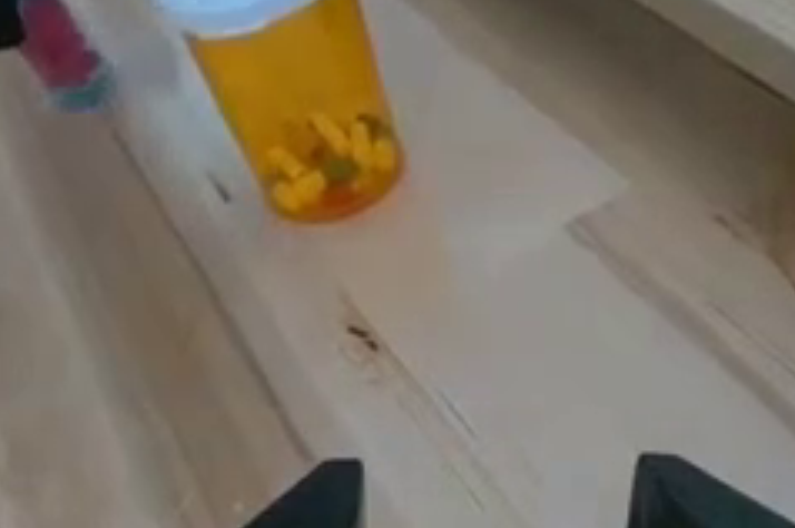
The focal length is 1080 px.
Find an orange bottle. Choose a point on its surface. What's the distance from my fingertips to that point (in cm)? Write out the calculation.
Where the fingertips would meet: at (505, 504), depth ≈ 10.9 cm
Orange bottle: at (292, 58), depth ≈ 24.5 cm
Forward = object depth − fingertip depth = 24.5 − 10.9 = 13.6 cm
Right of the fingertips ≈ -3.5 cm
Down from the fingertips ≈ -7.8 cm
Distance = √(forward² + right² + down²) = √(13.6² + (-3.5)² + (-7.8)²) = 16.1 cm
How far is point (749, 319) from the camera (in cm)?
22.4
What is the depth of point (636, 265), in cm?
24.2
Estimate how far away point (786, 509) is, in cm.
19.3
